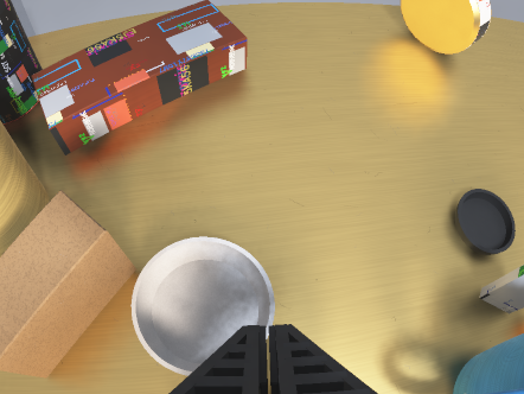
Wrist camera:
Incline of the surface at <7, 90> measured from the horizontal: 90°
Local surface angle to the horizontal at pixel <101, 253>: 90°
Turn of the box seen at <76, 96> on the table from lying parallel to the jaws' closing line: 32°
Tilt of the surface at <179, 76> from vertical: 0°
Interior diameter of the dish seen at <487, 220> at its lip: 4.5 centimeters
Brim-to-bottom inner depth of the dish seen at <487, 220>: 0.7 centimeters
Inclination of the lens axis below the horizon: 62°
